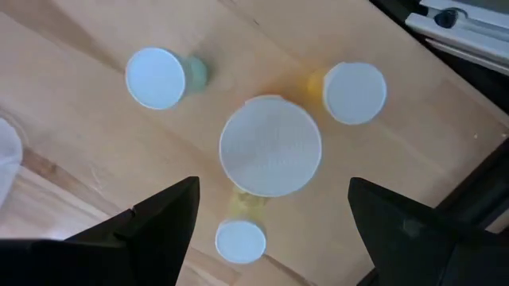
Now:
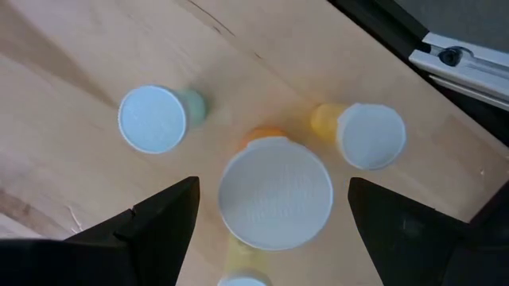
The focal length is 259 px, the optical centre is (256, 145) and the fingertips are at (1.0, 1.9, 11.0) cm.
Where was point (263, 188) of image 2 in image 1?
[258, 141]
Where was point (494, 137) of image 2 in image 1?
[489, 100]
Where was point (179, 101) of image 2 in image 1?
[179, 61]
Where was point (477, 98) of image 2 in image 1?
[472, 60]
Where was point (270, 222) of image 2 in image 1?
[264, 171]
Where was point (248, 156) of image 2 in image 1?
[246, 113]
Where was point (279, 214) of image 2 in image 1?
[273, 164]
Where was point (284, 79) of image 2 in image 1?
[282, 45]
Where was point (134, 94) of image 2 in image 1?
[139, 54]
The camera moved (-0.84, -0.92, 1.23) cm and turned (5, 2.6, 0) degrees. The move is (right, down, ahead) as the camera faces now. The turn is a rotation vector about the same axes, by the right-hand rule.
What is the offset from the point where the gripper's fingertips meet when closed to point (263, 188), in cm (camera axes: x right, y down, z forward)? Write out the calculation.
Same point in image 1: (258, 141)
Lens distortion: small
Corrected for the turn = (258, 141) rotated by (-5, -2.6, 0) degrees = (246, 164)
Parallax in y = 164 - 188 = -24 px
Pixels from centre = 164 - 145 = 19 px
Depth = (focal length · move down - pixels from centre · move ahead) / parallax = (259 · (-0.92) - 19 · 1.23) / (-24) = (-238.28 - 23.37) / (-24) = -261.65 / (-24) = 10.9 cm
Right of the camera = (x - centre x) · depth / focal length = (263 - 256) · 10.9 / 259 = 0.3 cm
Down from the camera = (y - centre y) · depth / focal length = (188 - 145) · 10.9 / 259 = 1.8 cm
Offset = (right, down, depth) - fingertips = (0.3, 1.8, 10.9) - (1.0, 1.9, 11.0) = (-0.7, -0.1, -0.1) cm
Between the fingers? yes
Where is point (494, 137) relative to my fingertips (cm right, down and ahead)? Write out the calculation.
Same point in image 1: (489, 100)
Lens distortion: small
Corrected for the turn = (489, 100) rotated by (-5, -2.6, 0) degrees = (466, 124)
Parallax in x = 466 - 494 = -28 px
Pixels from centre = 466 - 256 = 210 px
Depth = (focal length · move right - pixels from centre · move ahead) / parallax = (259 · (-0.84) - 210 · 1.23) / (-28) = (-217.56 - 258.3) / (-28) = -475.86 / (-28) = 17.0 cm
Right of the camera ≈ 15.9 cm
Down from the camera ≈ -0.5 cm
Offset = (right, down, depth) - fingertips = (15.9, -0.5, 17.0) - (1.0, 1.9, 11.0) = (14.9, -2.4, 6.0) cm
Between the fingers? no
